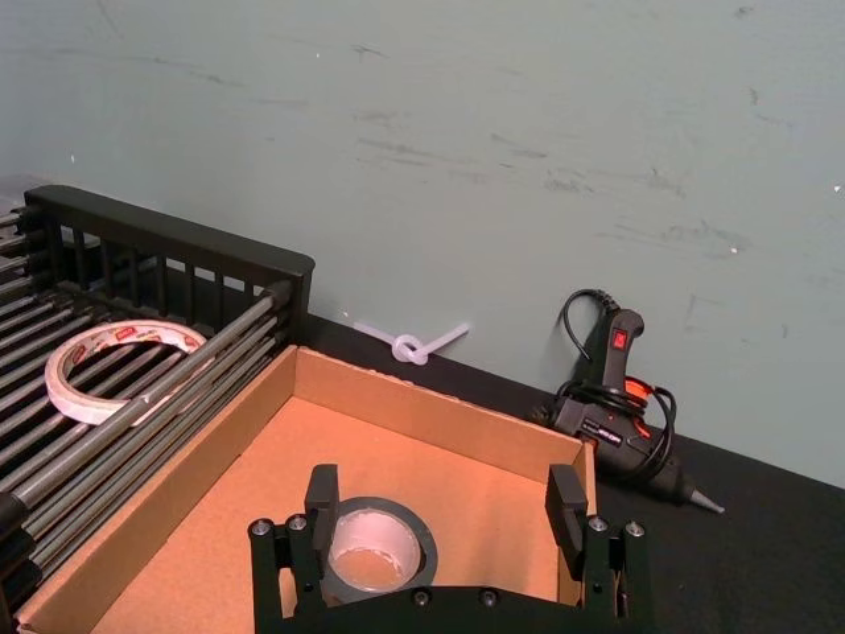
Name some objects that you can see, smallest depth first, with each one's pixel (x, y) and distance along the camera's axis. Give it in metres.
1. cardboard box: [174, 558], 0.239 m
2. white tape roll: [81, 407], 0.279 m
3. metal dish rack: [75, 260], 0.396 m
4. white plastic knot: [408, 348], 0.422 m

